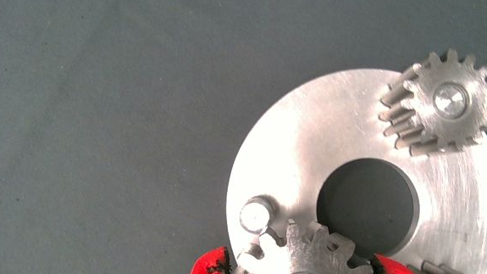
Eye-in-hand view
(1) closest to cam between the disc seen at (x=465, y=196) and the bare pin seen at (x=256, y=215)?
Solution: The bare pin.
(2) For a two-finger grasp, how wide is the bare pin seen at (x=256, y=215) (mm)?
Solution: 12 mm.
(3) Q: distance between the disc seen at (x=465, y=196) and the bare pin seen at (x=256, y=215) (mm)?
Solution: 104 mm.
